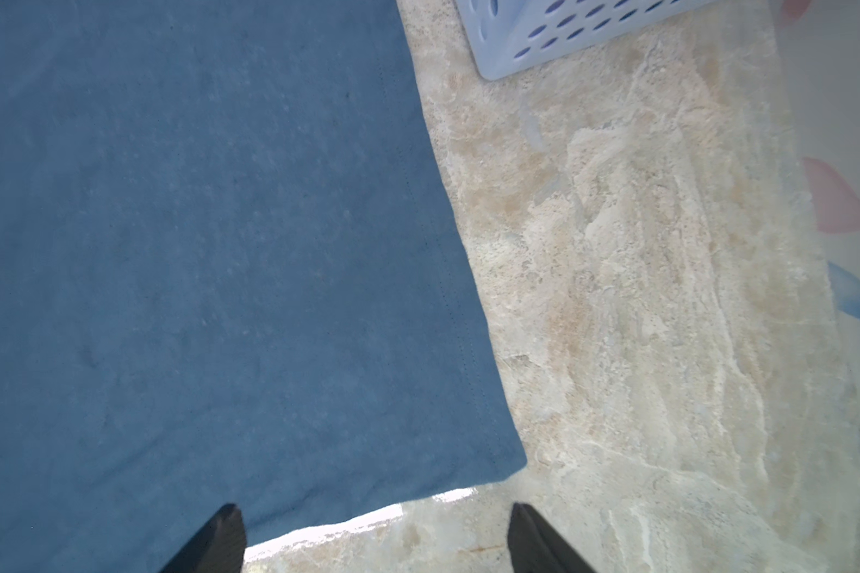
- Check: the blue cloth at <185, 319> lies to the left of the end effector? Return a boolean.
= True
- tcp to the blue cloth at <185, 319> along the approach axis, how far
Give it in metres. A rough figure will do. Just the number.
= 0.11
